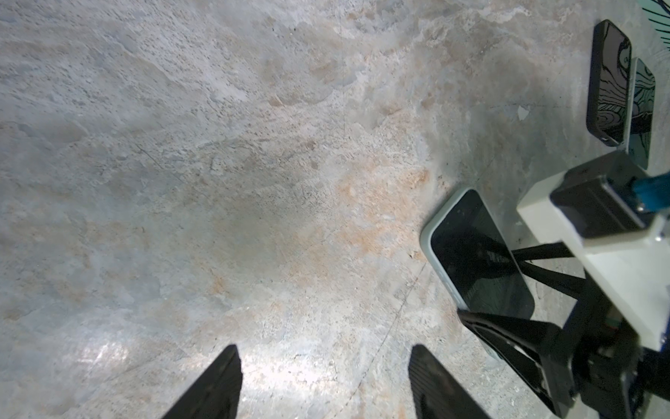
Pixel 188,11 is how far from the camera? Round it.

Pixel 188,11 sits about 6 in away.

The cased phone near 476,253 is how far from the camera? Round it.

The cased phone near 476,253 sits about 9 in away.

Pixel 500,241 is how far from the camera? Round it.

Pixel 500,241 sits about 10 in away.

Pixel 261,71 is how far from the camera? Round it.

Pixel 261,71 sits about 6 in away.

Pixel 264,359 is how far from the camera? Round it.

Pixel 264,359 sits about 6 in away.

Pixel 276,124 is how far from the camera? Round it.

Pixel 276,124 sits about 7 in away.

